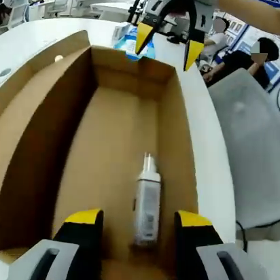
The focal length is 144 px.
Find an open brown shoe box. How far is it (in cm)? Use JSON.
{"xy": [37, 143], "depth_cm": 11.5}
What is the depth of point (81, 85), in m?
0.205
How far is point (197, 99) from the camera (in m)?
0.357
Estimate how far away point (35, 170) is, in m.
0.114
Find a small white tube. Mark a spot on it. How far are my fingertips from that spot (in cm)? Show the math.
Where the fingertips would meet: pixel (135, 201), depth ≈ 12.4 cm
Small white tube: pixel (147, 200), depth ≈ 15.4 cm
Forward = object depth - fingertip depth = 15.4 - 12.4 = 3.0 cm
Right of the fingertips ≈ 1.3 cm
Down from the fingertips ≈ 1.1 cm
Distance = √(forward² + right² + down²) = √(3.0² + 1.3² + 1.1²) = 3.4 cm
